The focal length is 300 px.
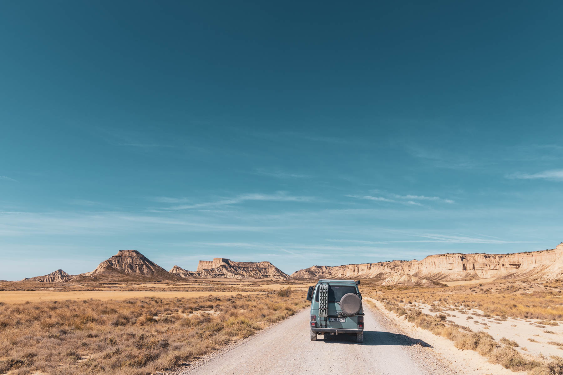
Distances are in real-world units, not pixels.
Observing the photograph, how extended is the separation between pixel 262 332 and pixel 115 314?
47.3 feet

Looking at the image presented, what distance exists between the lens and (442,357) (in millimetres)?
10859

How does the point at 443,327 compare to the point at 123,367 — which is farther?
the point at 443,327

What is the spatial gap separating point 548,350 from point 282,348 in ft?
37.8

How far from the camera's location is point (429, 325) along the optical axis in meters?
17.9

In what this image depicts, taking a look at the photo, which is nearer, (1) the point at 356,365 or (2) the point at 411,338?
(1) the point at 356,365

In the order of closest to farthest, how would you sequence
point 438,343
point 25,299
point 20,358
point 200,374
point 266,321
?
point 200,374 < point 20,358 < point 438,343 < point 266,321 < point 25,299

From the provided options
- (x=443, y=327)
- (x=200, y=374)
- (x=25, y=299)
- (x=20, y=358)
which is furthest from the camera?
(x=25, y=299)

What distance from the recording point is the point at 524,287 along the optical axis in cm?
5928

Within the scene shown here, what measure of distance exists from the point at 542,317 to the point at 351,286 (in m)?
21.0

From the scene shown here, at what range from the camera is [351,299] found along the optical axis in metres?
12.0

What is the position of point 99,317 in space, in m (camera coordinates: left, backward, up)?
(12.92, -21.50, -9.29)

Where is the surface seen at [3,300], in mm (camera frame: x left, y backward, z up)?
(38604, -41969, -15663)

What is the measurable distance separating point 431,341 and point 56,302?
127ft

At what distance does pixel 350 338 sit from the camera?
13.3 m

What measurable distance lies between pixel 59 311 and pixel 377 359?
25.5 m

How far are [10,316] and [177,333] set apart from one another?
15112 mm

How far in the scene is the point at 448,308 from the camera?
106 ft

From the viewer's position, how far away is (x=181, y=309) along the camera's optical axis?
96.4 ft

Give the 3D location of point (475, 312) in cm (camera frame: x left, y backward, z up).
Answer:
(-1894, -2948, -1216)

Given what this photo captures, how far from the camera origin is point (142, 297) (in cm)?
4772

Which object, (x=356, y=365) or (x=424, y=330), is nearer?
(x=356, y=365)

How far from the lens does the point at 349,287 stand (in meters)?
12.8
